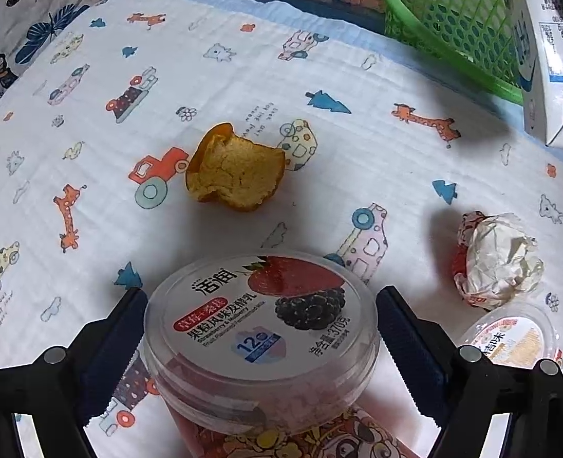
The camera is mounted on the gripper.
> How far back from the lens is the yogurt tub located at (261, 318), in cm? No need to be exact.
The camera sees the yogurt tub located at (261, 318) at a depth of 11 cm.
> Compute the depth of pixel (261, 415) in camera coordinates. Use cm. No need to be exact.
From the lens, pixel (261, 415) is about 8 cm away.
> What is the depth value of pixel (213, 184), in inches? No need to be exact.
Pixel (213, 184) sits 6 in from the camera.
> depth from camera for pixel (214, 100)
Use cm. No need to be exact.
In this image, the depth of pixel (214, 100) is roughly 21 cm.
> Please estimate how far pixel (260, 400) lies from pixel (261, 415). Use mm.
Pixel (261, 415) lies at a distance from pixel (260, 400) of about 6 mm.
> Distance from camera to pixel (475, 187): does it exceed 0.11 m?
Yes
